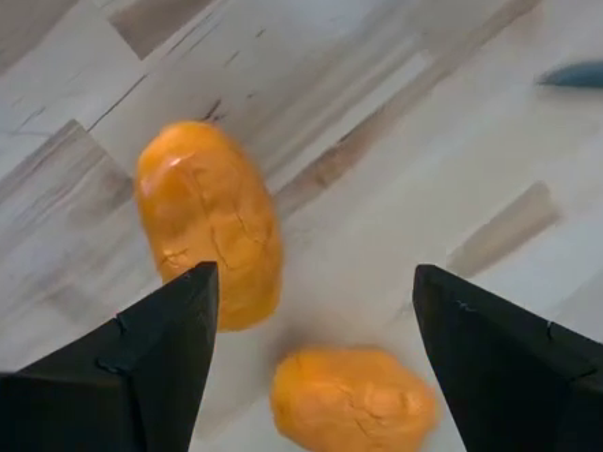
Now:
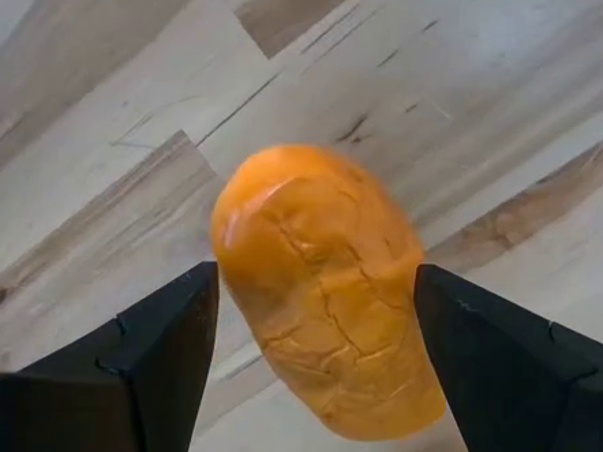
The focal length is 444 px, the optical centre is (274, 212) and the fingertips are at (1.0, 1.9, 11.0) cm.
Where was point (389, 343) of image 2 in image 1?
[247, 263]
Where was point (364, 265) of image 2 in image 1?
[239, 211]
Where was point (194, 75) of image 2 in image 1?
[79, 73]
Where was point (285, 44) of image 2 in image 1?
[154, 47]
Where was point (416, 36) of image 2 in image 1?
[252, 40]
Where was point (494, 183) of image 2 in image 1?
[313, 143]
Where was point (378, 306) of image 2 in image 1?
[244, 239]
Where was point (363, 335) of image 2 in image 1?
[236, 254]
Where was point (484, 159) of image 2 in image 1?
[305, 126]
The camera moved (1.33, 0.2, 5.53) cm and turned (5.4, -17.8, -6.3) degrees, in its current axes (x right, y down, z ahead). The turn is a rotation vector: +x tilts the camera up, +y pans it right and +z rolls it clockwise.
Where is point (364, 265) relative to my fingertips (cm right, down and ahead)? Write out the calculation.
Match in image 1: (239, 211)
Lens distortion: small, but the point shifts too little to triangulate reliably
Estimated depth ≈ 11.5 cm
Right of the camera = (x - centre x) × depth / focal length = (364 - 274) × 11.5 / 444 = 2.3 cm
Down from the camera = (y - centre y) × depth / focal length = (265 - 212) × 11.5 / 444 = 1.4 cm
Offset = (right, down, depth) - fingertips = (2.3, 1.4, 11.5) - (1.0, 1.9, 11.0) = (1.3, -0.5, 0.5) cm
Between the fingers? maybe
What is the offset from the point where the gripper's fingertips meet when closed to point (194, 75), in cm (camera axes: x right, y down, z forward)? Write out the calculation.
Match in image 1: (79, 73)
Lens distortion: small
Corrected for the turn = (79, 73) rotated by (-5.4, 17.8, 6.3) degrees = (243, 115)
Parallax in x = 243 - 194 = 49 px
Pixels from centre = 243 - 274 = -31 px
Depth = (focal length × move right - pixels from centre × move ahead) / parallax = (444 × 1.33 - (-31) × 5.53) / 49 = (590.52 - (-171.43)) / 49 = 761.95 / 49 = 15.6 cm
Right of the camera = (x - centre x) × depth / focal length = (194 - 274) × 15.6 / 444 = -2.8 cm
Down from the camera = (y - centre y) × depth / focal length = (75 - 212) × 15.6 / 444 = -4.8 cm
Offset = (right, down, depth) - fingertips = (-2.8, -4.8, 15.6) - (1.0, 1.9, 11.0) = (-3.8, -6.7, 4.6) cm
Between the fingers? no
